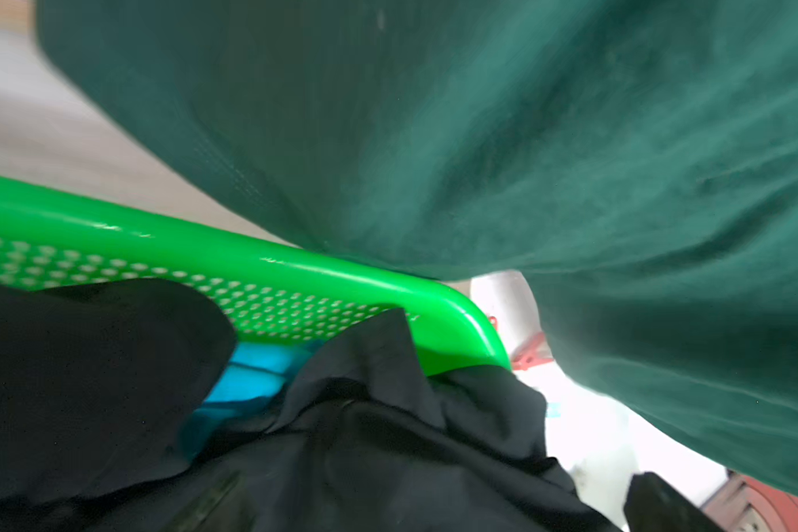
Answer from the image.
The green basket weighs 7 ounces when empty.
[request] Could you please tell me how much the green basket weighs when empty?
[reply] The green basket weighs 7 ounces when empty.
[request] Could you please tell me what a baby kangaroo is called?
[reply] A joey.
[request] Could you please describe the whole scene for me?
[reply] A bright green plastic basket with small holes in its side holds dark, crumpled fabric and a piece of bright blue material. A large dark green cloth fills much of the upper right, close to the camera. Behind it are a pale surface and some white and red items that are hard to make out.
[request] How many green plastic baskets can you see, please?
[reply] Just one.
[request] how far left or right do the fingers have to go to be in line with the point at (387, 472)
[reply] left by 2.1 cm
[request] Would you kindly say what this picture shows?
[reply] It shows a close-up view of a dark green cloth beside a bright green plastic basket containing black and blue fabric.
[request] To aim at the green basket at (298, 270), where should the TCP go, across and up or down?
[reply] left by 6.4 cm, then up by 0.8 cm
